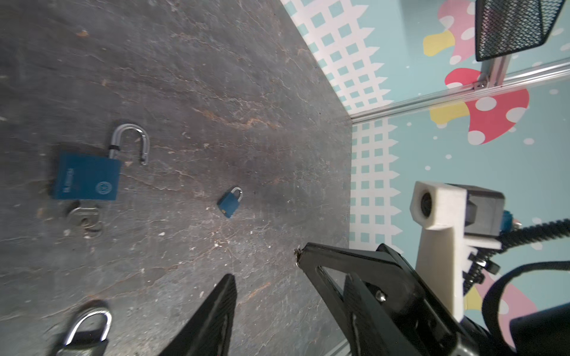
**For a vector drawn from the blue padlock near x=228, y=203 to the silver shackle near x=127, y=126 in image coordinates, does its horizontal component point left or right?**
left

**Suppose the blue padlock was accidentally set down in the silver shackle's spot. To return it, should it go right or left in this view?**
right

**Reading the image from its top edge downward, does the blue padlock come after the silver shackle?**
yes

